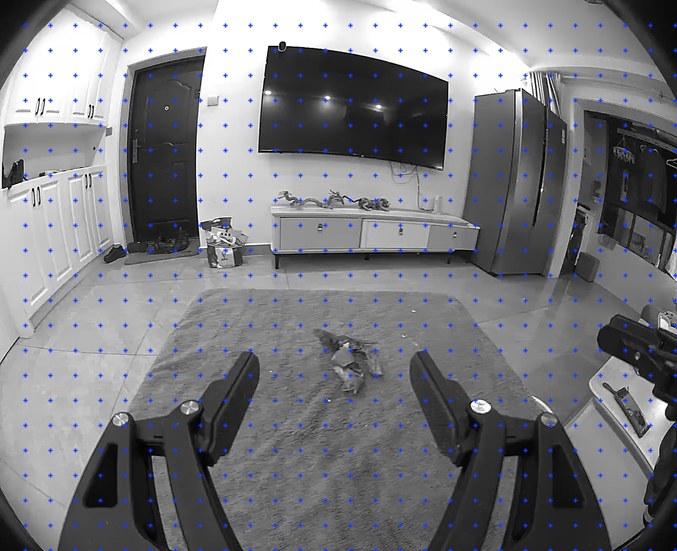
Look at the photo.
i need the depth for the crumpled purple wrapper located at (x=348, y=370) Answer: approx. 0.33 m
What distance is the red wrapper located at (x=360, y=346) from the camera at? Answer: approx. 0.38 m
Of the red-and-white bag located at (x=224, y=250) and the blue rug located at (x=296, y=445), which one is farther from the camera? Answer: the red-and-white bag
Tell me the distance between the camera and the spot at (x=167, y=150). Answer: approx. 1.91 m
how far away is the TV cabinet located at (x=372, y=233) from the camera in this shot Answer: approx. 1.89 m
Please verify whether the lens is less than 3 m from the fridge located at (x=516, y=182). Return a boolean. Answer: true
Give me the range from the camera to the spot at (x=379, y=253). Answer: approx. 2.25 m
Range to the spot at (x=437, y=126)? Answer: approx. 1.81 m
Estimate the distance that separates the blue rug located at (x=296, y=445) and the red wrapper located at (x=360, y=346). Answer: approx. 0.18 m
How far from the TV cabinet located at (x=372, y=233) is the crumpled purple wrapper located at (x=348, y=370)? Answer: approx. 1.66 m
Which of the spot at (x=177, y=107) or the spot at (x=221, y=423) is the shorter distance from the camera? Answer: the spot at (x=221, y=423)
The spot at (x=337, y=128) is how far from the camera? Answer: approx. 1.67 m
